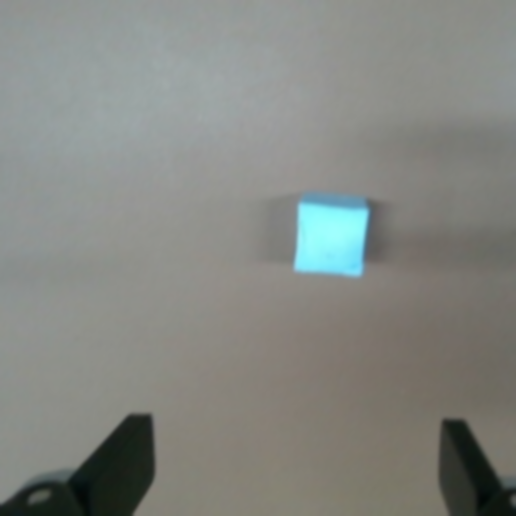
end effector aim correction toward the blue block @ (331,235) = 13 millimetres to the right; 63 millimetres up
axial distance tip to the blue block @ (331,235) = 262 millimetres
